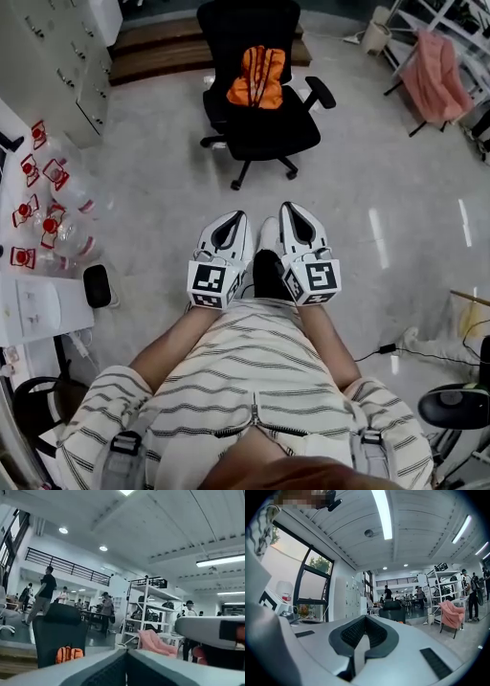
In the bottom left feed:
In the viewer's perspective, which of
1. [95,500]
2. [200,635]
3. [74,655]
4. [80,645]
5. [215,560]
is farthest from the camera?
[215,560]

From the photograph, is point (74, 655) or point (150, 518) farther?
point (150, 518)

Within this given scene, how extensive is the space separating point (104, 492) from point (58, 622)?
2028 mm

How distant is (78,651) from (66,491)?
2.43 metres

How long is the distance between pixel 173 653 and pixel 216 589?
4.42m

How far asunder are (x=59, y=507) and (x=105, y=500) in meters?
1.02

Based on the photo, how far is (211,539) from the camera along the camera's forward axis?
90.72 inches

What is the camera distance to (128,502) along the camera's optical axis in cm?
169.7

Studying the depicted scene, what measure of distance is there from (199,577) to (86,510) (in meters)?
4.35

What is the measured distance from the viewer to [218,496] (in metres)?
1.33

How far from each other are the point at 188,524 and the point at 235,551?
1.60 meters

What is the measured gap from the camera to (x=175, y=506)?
1.79m

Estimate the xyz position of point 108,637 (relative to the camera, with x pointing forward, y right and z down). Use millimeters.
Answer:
(3938, -482, 1635)

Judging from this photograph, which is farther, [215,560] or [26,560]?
[26,560]

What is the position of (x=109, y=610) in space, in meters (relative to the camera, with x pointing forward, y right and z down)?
(4.588, -0.479, 0.862)

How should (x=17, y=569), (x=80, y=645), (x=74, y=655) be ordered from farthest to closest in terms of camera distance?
(x=17, y=569) → (x=80, y=645) → (x=74, y=655)

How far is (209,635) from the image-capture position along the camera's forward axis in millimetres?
103

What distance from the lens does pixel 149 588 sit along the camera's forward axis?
9.935 feet

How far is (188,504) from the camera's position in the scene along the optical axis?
5.448ft

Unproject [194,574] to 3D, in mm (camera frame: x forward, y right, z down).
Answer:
(4365, 2764, -517)

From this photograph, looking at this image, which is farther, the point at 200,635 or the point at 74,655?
the point at 74,655

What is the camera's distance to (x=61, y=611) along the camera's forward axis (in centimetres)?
108.3

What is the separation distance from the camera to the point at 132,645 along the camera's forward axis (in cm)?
307.4
